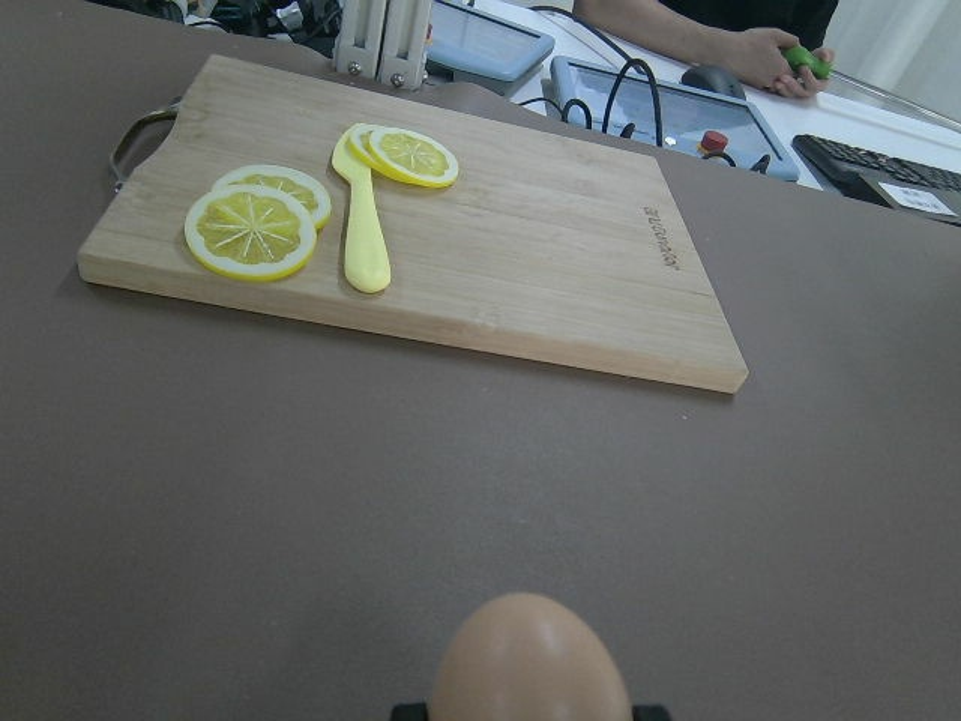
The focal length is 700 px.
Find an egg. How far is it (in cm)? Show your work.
Pixel: (521, 661)
Edge pixels: (443, 657), (610, 657)
Apparent size = 610 - 443 = 167 px
Actual size: about 3.8 cm
Depth = focal length * actual size / apparent size = 700 * 3.8 / 167 = 15.9 cm
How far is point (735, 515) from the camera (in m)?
0.314
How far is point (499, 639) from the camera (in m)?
0.157
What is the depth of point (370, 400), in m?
0.308
